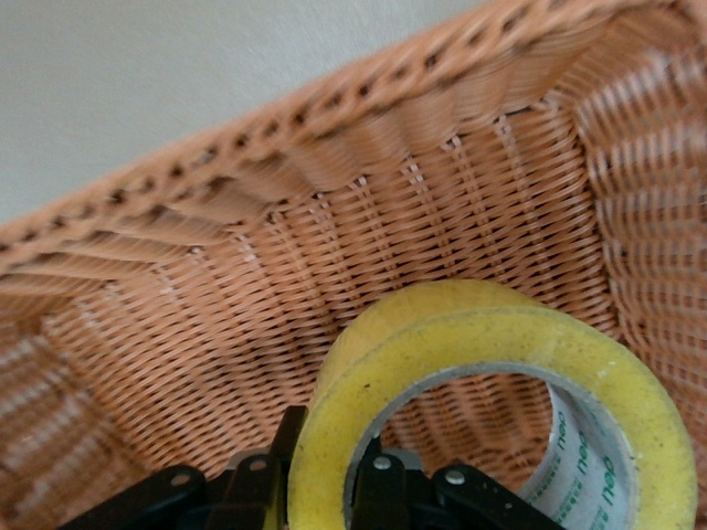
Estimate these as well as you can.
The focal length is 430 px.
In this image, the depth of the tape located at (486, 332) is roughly 10.5 centimeters.
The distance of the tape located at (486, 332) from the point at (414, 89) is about 7.7 centimeters.
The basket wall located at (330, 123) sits 13.3 centimeters from the camera.
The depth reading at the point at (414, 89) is 13.1 centimeters.
